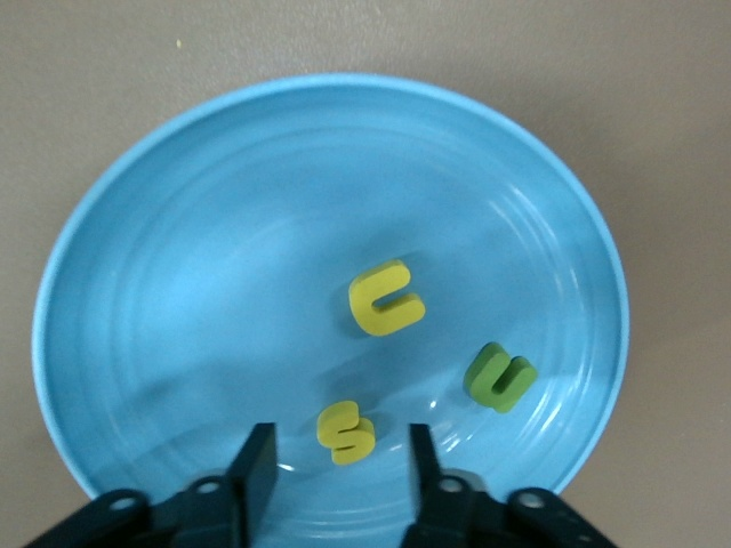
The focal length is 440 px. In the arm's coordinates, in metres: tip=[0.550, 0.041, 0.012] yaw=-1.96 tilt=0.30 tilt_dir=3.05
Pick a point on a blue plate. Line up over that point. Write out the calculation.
Blue plate: at (194, 320)
Going straight down, the gripper lands at: (340, 435)
Offset right in the image ≈ -0.049 m
Offset up in the image ≈ 0.049 m
Image right, in the arm's axes = (cos(yaw), sin(yaw)) = (cos(-1.96), sin(-1.96)) = (-0.379, -0.925)
Image up, in the arm's axes = (-sin(yaw), cos(yaw)) = (0.925, -0.379)
Move = offset right · image right + offset up · image up = -0.049 · (-0.379, -0.925) + 0.049 · (0.925, -0.379) = (0.064, 0.027) m
Target = tip + move = (0.550, 0.041) + (0.064, 0.027) = (0.614, 0.068) m
Length of the move = √(0.064² + 0.027²) = 0.069 m
Lined up to begin with (within 0.02 m)? 0.069 ≥ 0.02, so no
